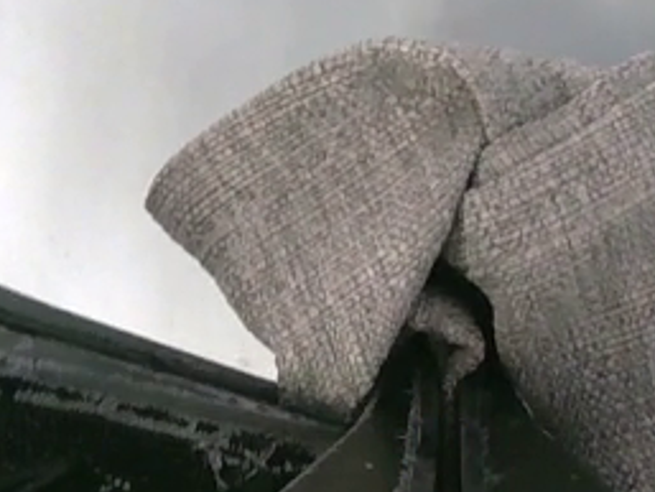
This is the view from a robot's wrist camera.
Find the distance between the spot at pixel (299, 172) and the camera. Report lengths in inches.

4.9 inches

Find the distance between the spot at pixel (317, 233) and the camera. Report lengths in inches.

4.9 inches

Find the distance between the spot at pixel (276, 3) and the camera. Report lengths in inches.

7.9 inches

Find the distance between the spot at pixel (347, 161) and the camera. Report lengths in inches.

4.8 inches

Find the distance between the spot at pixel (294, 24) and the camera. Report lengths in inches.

7.7 inches

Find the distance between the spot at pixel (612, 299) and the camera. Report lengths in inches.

4.7 inches

